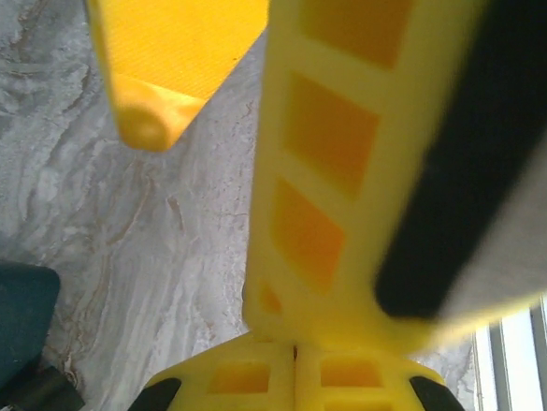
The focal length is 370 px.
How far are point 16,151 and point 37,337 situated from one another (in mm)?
126

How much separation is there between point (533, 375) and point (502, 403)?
27 millimetres

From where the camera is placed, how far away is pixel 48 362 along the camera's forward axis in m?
0.230

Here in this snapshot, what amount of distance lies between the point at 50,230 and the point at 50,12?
0.543ft

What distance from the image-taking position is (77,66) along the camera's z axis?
26.7 centimetres

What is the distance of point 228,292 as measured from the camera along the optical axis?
23.8 centimetres

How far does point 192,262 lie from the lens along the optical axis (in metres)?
0.242

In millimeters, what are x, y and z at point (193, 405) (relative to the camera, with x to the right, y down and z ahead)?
(-12, 31, 57)

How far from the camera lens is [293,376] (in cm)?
6.4

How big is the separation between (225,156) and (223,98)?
0.145 ft

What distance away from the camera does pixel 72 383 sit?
0.228 m

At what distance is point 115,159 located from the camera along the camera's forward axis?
0.255 metres

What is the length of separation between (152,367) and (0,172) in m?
0.168

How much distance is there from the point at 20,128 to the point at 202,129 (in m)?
0.128

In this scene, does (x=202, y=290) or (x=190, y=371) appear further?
(x=202, y=290)

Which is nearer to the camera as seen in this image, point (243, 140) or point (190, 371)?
point (190, 371)

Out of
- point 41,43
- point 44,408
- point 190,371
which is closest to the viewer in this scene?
point 190,371

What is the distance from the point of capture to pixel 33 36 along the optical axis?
0.892 feet

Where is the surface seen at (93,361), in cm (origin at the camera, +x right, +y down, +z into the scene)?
(-11.2, 9.7, 23.0)

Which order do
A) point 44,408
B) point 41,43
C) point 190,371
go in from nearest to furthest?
point 190,371 < point 44,408 < point 41,43

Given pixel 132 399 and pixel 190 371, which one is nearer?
pixel 190 371

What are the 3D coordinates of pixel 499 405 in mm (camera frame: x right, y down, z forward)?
(139, 123, 221)

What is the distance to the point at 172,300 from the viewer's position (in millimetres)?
237
